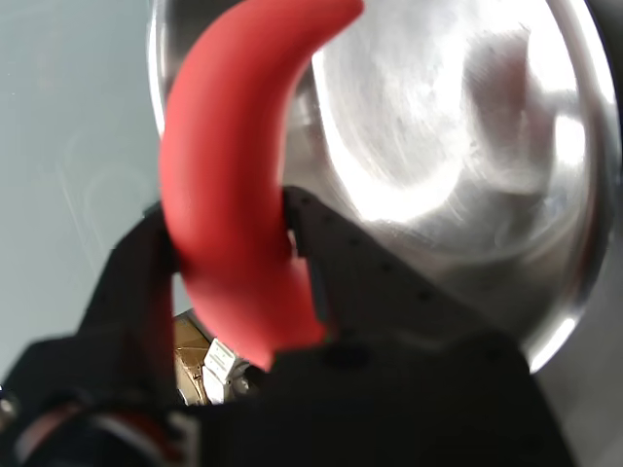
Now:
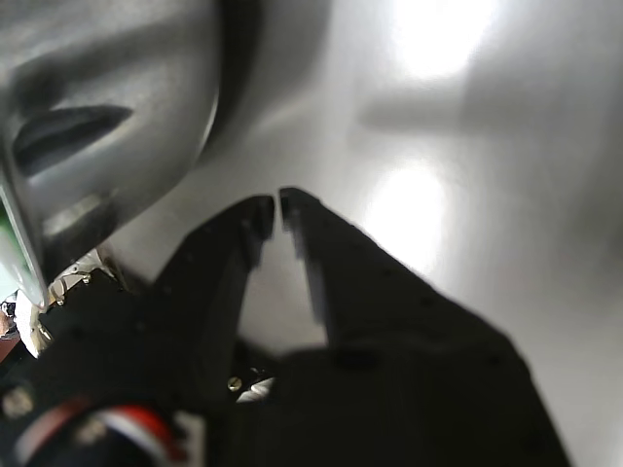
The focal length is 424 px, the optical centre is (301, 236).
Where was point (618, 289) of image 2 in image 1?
out of view
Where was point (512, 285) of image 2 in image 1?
out of view
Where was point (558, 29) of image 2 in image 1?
out of view
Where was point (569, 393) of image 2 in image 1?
out of view
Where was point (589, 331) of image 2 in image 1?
out of view
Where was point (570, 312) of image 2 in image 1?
out of view
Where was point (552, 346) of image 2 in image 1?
out of view
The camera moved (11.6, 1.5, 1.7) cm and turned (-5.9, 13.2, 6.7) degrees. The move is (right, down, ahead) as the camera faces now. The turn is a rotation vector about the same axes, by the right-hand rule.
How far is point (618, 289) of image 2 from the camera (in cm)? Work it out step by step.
In image 1: out of view, so can't triangulate
Depth by eye ≈ 10.4 cm
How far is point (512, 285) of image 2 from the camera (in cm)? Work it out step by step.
In image 1: out of view, so can't triangulate
Depth by eye ≈ 13.3 cm
